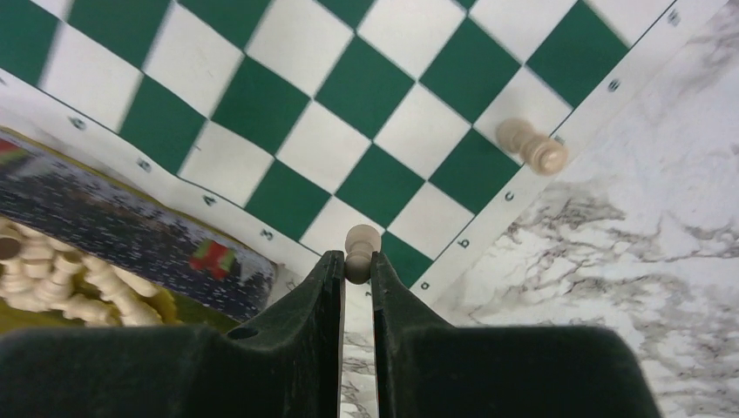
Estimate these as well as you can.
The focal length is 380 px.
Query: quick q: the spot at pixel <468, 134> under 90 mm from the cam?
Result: no
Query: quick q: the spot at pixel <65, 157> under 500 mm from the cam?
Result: yes
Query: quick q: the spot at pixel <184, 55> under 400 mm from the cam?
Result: yes
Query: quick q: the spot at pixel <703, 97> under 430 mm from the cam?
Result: yes
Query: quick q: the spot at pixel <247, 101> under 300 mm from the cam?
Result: yes
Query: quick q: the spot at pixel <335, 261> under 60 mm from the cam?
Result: no
